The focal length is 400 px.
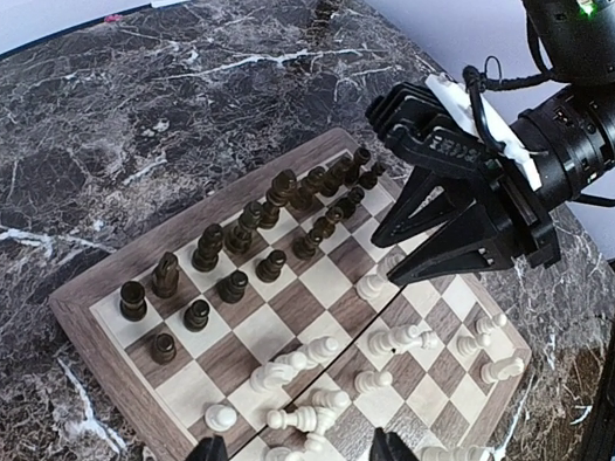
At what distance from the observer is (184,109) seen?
0.343 meters

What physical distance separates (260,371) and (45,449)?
0.481 ft

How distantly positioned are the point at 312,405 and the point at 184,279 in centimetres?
11.4

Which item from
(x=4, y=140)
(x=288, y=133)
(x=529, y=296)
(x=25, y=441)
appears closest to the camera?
(x=25, y=441)

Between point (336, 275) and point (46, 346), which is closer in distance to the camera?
point (46, 346)

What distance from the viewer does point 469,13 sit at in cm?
55.5

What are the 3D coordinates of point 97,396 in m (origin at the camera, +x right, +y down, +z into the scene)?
(-0.130, 0.103, 0.211)

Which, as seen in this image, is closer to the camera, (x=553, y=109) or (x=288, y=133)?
(x=553, y=109)

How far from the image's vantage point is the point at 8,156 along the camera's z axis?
0.256 metres

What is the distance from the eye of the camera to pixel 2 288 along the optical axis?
8.42 inches

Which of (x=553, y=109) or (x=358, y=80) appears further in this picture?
(x=358, y=80)

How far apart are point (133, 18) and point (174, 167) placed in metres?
0.218

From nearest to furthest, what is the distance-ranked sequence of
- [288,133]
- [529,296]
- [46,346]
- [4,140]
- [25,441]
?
[25,441] < [46,346] < [4,140] < [288,133] < [529,296]

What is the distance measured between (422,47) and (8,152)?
636 millimetres

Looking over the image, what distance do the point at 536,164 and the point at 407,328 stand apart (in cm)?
12.6

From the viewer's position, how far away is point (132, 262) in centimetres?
23.7

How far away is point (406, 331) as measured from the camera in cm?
24.3

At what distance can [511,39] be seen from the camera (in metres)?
0.533

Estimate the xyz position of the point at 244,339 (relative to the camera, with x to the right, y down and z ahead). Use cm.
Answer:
(-3.9, 6.8, 24.2)

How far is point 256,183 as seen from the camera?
30.3cm

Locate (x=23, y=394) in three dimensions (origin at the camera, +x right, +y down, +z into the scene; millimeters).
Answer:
(-175, 102, 191)

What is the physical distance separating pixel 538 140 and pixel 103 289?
0.267 meters

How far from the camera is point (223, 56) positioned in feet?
1.300
